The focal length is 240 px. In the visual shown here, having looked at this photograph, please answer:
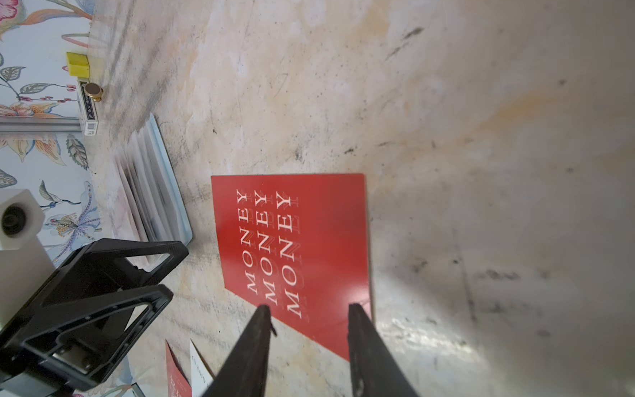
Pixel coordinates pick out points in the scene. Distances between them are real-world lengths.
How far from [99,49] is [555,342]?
24.14 inches

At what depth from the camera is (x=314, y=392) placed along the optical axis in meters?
0.155

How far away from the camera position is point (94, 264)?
8.04 inches

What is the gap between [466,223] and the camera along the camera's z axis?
8.6cm

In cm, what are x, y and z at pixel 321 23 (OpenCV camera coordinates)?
(0.2, -7.7, 10.9)

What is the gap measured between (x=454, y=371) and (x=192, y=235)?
235 millimetres

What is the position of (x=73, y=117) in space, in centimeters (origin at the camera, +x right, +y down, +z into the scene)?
(-71.8, -22.0, 66.3)

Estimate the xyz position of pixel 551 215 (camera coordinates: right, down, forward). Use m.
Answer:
(0.067, 0.004, 0.073)

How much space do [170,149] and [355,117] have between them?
225 mm

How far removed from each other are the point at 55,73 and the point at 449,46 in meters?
0.766

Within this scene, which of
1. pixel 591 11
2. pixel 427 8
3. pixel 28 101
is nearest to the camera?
pixel 591 11

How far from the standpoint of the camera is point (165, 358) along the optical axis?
0.387m

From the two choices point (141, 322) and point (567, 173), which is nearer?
point (567, 173)

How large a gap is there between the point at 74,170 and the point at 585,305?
39.60 inches

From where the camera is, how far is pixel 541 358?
0.264ft

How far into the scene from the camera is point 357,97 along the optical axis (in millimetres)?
104

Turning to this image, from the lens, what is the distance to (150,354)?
46.1 centimetres

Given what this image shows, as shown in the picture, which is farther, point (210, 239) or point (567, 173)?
point (210, 239)

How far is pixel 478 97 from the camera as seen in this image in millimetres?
78

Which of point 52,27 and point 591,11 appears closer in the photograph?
point 591,11

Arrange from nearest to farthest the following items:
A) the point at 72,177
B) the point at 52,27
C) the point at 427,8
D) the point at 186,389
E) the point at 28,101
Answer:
the point at 427,8 → the point at 186,389 → the point at 52,27 → the point at 28,101 → the point at 72,177

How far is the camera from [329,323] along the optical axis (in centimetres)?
13.7

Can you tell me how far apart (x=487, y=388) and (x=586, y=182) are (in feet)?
0.237
